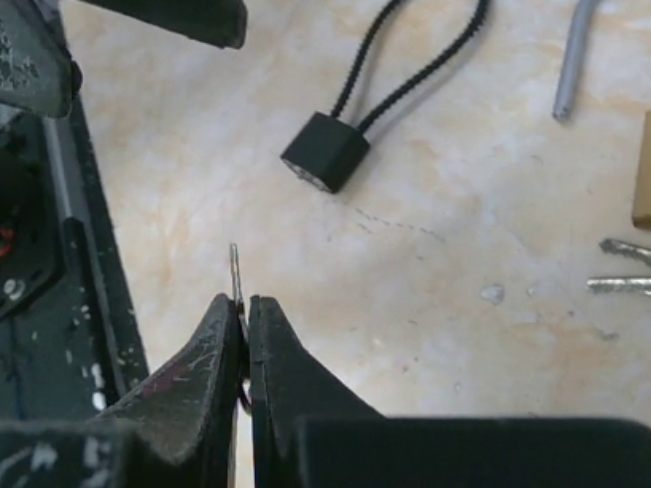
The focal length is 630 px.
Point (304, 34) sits 37.4 centimeters from the camera.
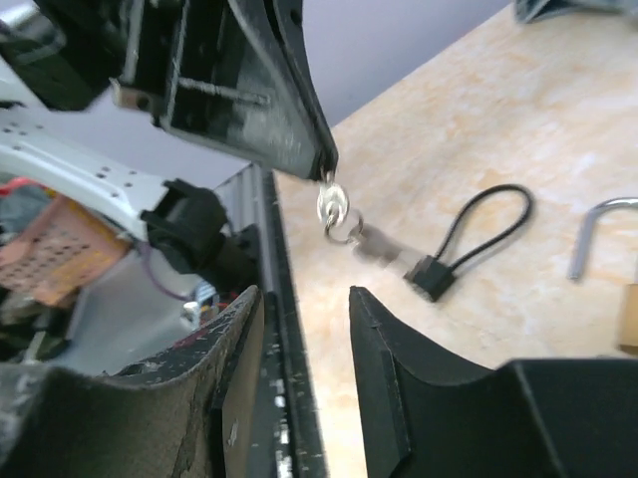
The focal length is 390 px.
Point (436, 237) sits 38.5 centimeters from the camera.
